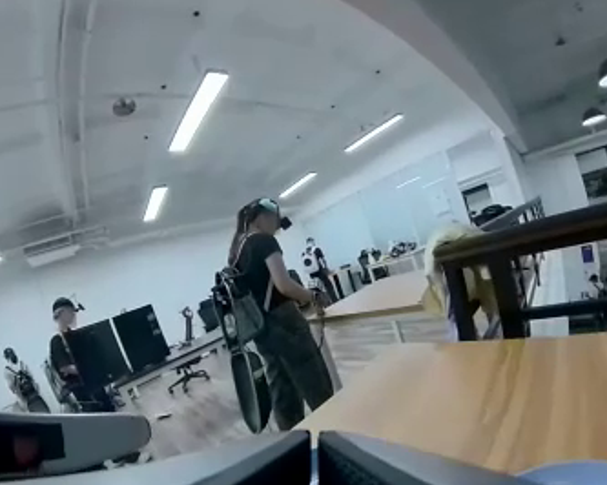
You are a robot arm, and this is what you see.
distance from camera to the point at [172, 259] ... 5123mm.
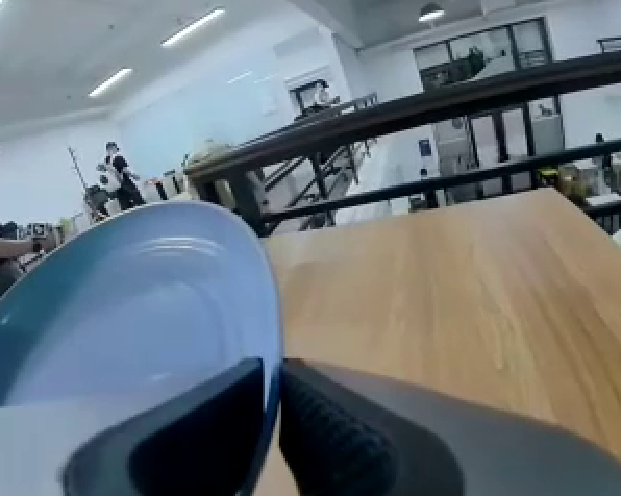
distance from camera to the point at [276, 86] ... 4817mm.
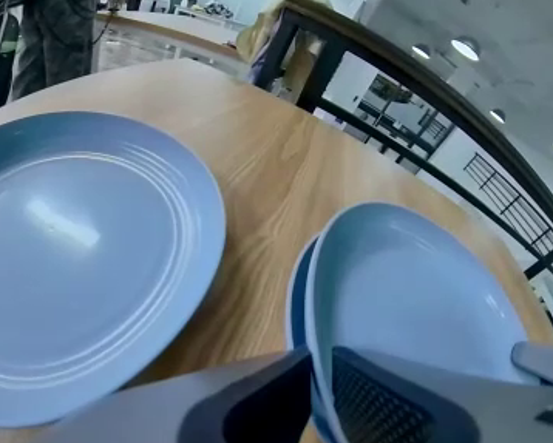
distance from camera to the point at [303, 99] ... 658mm.
